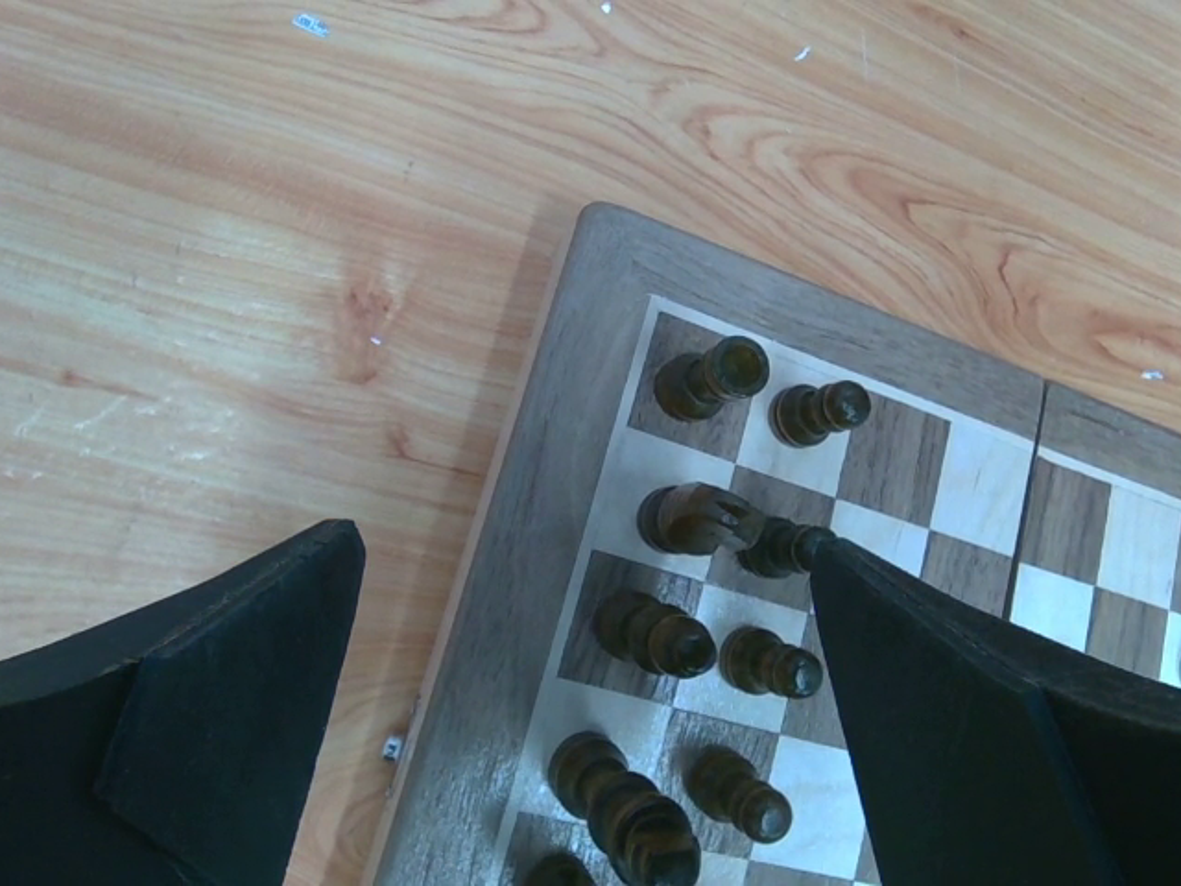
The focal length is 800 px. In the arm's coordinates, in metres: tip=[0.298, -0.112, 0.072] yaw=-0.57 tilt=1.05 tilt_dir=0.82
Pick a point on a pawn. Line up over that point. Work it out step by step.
Pawn: at (637, 822)
Where the gripper would land: (536, 553)
Gap right in the image ≈ 0.010 m
Gap up in the image ≈ -0.048 m
Image right, in the arm's axes = (cos(yaw), sin(yaw)) = (cos(-0.57), sin(-0.57)) = (0.842, -0.540)
Image up, in the arm's axes = (-sin(yaw), cos(yaw)) = (0.540, 0.842)
Move = gap right * image right + gap up * image up = 0.010 * (0.842, -0.540) + (-0.048) * (0.540, 0.842) = (-0.018, -0.046) m
Goal = tip + move = (0.298, -0.112) + (-0.018, -0.046) = (0.280, -0.158) m
Distance to move = sqrt((-0.018)^2 + (-0.046)^2) = 0.049 m
Lined up already (within 0.02 m)? 0.049 >= 0.02, so no
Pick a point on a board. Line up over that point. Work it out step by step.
Board: at (1039, 502)
Where the gripper would land: (536, 553)
Gap right in the image ≈ 0.144 m
Gap up in the image ≈ 0.016 m
Image right, in the arm's axes = (cos(yaw), sin(yaw)) = (cos(-0.57), sin(-0.57)) = (0.842, -0.540)
Image up, in the arm's axes = (-sin(yaw), cos(yaw)) = (0.540, 0.842)
Move = gap right * image right + gap up * image up = 0.144 * (0.842, -0.540) + 0.016 * (0.540, 0.842) = (0.130, -0.064) m
Goal = tip + move = (0.298, -0.112) + (0.130, -0.064) = (0.428, -0.176) m
Distance to move = sqrt(0.130^2 + (-0.064)^2) = 0.145 m
Lined up already (within 0.02 m)? 0.145 >= 0.02, so no
